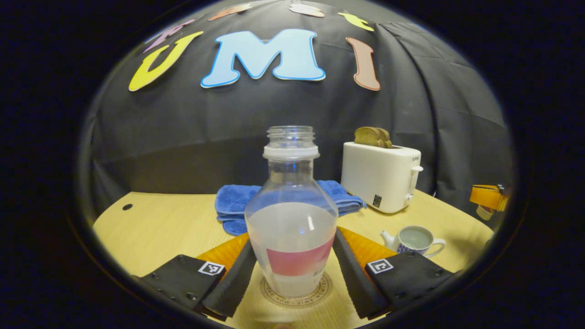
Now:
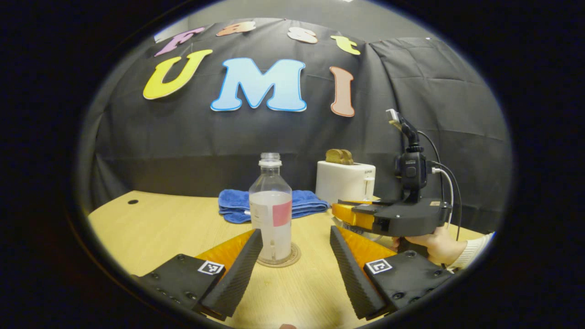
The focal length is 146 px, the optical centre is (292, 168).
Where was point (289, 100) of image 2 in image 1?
[302, 68]
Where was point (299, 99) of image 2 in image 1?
[315, 66]
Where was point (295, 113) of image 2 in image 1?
[312, 82]
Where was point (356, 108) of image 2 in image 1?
[382, 82]
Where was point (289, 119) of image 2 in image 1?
[304, 91]
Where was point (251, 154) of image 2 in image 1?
[255, 136]
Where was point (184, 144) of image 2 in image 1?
[174, 132]
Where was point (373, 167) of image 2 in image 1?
[418, 152]
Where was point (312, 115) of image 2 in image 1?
[332, 86]
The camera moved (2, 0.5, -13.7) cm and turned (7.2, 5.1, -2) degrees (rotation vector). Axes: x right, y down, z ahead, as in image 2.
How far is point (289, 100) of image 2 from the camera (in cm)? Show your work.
Same point in image 1: (302, 68)
Lens distortion: too large to triangulate
Estimated depth ≈ 55.1 cm
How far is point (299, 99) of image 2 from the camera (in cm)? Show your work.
Same point in image 1: (315, 66)
Lens distortion: too large to triangulate
Estimated depth ≈ 56.2 cm
